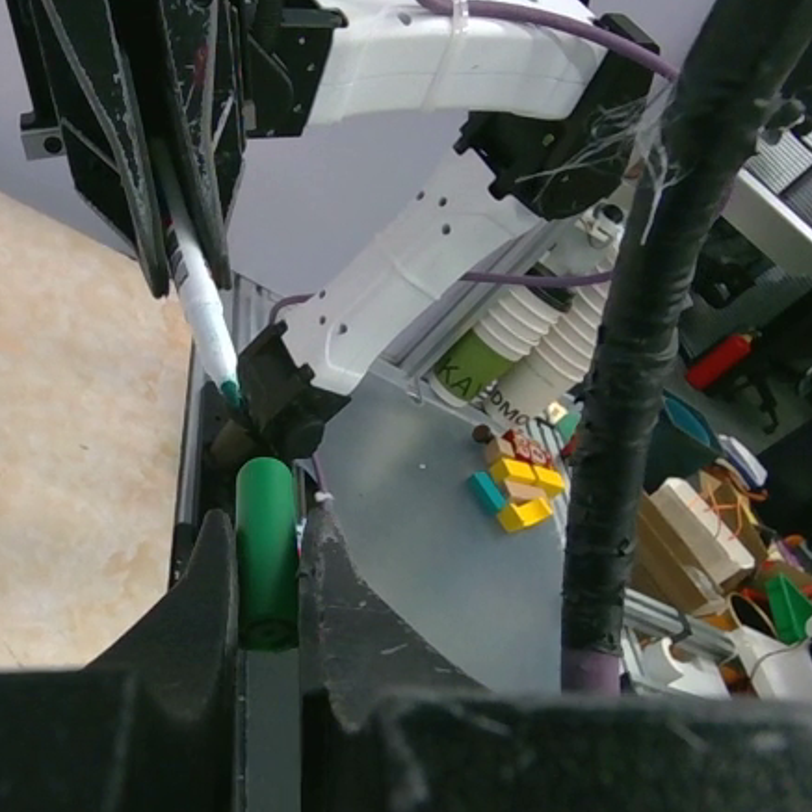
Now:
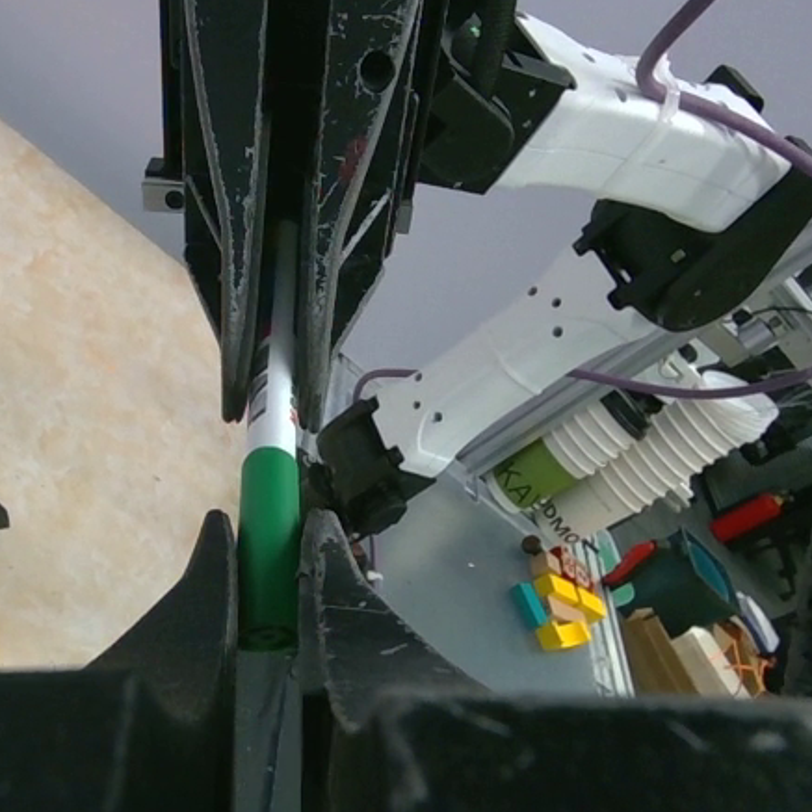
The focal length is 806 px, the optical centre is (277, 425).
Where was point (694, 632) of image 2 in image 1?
[669, 483]
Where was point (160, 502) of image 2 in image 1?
[92, 469]
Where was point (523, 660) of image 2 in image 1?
[486, 547]
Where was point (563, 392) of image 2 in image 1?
[483, 280]
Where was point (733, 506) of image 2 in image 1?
[705, 352]
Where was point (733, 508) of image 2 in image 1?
[705, 354]
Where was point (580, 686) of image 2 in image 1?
[549, 561]
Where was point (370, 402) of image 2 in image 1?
[279, 325]
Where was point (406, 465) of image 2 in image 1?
[317, 381]
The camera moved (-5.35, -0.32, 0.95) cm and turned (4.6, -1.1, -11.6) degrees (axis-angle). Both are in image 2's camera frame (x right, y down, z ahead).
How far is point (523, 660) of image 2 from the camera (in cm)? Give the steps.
Same point in image 1: (486, 547)
Lens distortion: small
Without the rotation = (486, 547) rotated by (-4.6, 1.1, 11.6) degrees = (470, 657)
Disparity in x = 470 - 523 = -53 px
Pixels from centre = 470 - 277 = 193 px
Depth = (focal length · move right - pixels from centre · move ahead) / disparity = (806 · (-5.35) - 193 · 0.95) / (-53) = (-4312.1 - 183.35) / (-53) = -4495.45 / (-53) = 84.8 cm
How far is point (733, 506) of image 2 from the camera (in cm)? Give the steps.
Same point in image 1: (705, 352)
Lens distortion: small
Without the rotation = (705, 352) rotated by (-4.6, 1.1, 11.6) degrees = (725, 506)
Disparity in x = 725 - 733 = -8 px, too small to triangulate
Estimated depth ≈ 420.4 cm
